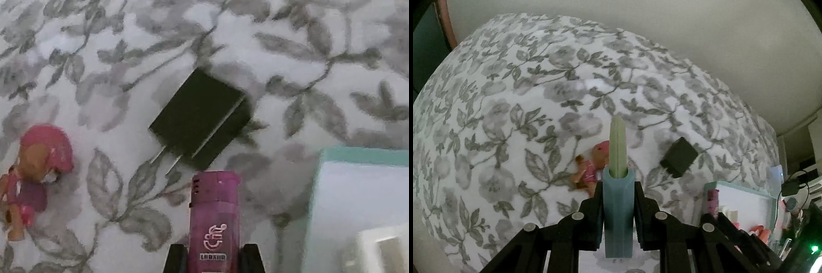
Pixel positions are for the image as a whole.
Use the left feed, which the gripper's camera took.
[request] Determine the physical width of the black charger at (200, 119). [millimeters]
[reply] Approx. 44 millimeters
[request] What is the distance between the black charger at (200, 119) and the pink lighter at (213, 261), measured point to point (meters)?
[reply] Approx. 0.089 meters
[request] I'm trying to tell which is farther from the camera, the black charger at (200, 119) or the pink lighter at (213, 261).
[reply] The black charger
